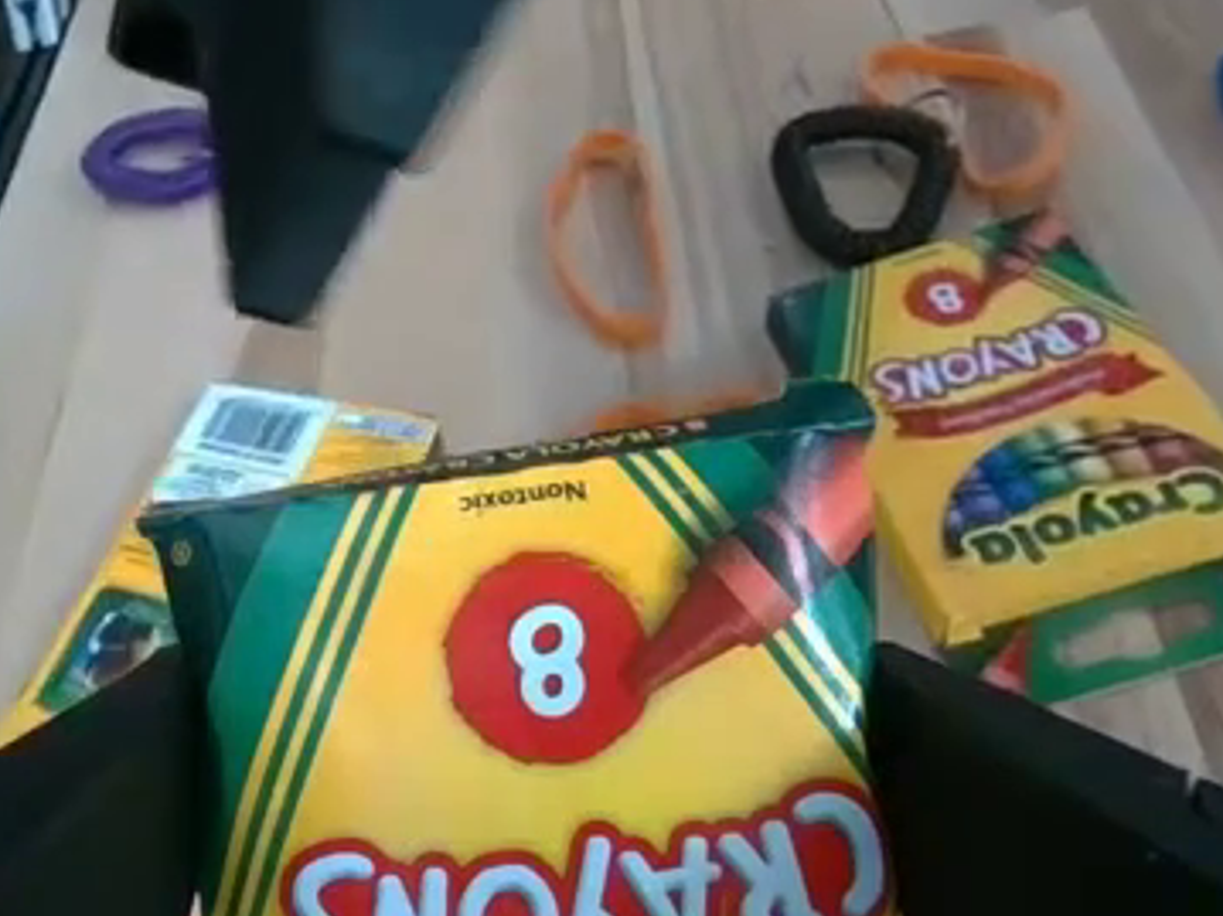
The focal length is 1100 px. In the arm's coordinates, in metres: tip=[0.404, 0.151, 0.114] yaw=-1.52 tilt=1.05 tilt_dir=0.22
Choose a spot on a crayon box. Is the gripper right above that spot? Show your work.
Crayon box: at (553, 733)
Going straight down, the gripper lands at: (555, 678)
Gap right in the picture: about 0.001 m
Gap up in the picture: about -0.011 m
Picture right, in the arm's axes = (cos(yaw), sin(yaw)) = (cos(-1.52), sin(-1.52)) = (0.051, -0.999)
Picture up, in the arm's axes = (-sin(yaw), cos(yaw)) = (0.999, 0.051)
Move = gap right * picture right + gap up * picture up = 0.001 * (0.051, -0.999) + (-0.011) * (0.999, 0.051) = (-0.011, -0.002) m
New position = tip + move = (0.404, 0.151) + (-0.011, -0.002) = (0.393, 0.149) m
Length of the move = sqrt((-0.011)^2 + (-0.002)^2) = 0.011 m
Lined up (within 0.02 m)? 0.011 < 0.02, so yes
